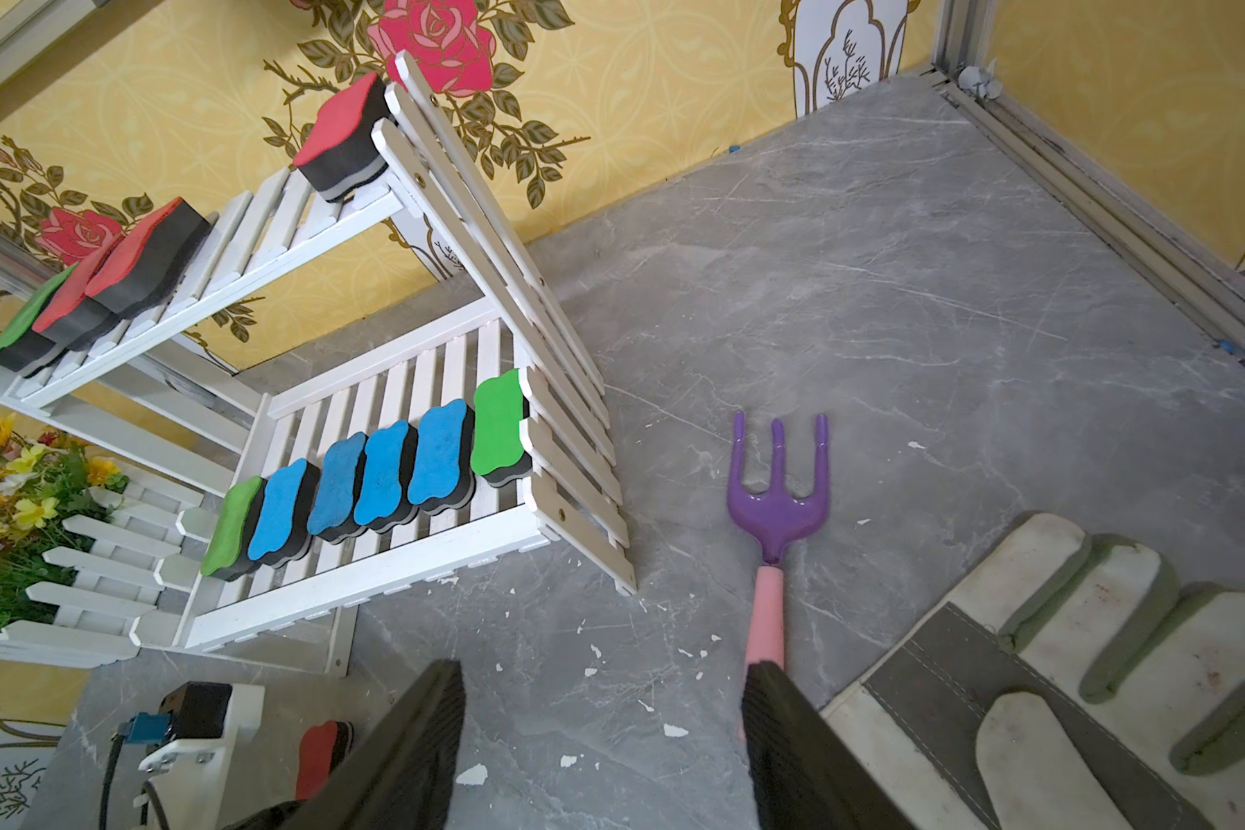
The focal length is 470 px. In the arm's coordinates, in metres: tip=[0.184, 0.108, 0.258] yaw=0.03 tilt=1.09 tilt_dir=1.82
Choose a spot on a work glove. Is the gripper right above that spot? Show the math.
Work glove: at (1038, 685)
Going straight down, the gripper lands at: (745, 730)
Gap right in the image ≈ 0.156 m
Gap up in the image ≈ 0.018 m
Image right, in the arm's axes = (cos(yaw), sin(yaw)) = (cos(0.03), sin(0.03)) = (1.000, 0.030)
Image up, in the arm's axes = (-sin(yaw), cos(yaw)) = (-0.030, 1.000)
Move = gap right × image right + gap up × image up = 0.156 × (1.000, 0.030) + 0.018 × (-0.030, 1.000) = (0.155, 0.023) m
Target = tip + move = (0.184, 0.108) + (0.155, 0.023) = (0.339, 0.131) m
Distance to move = √(0.155² + 0.023²) = 0.157 m
Lined up (within 0.02 m)? 0.157 ≥ 0.02, so no
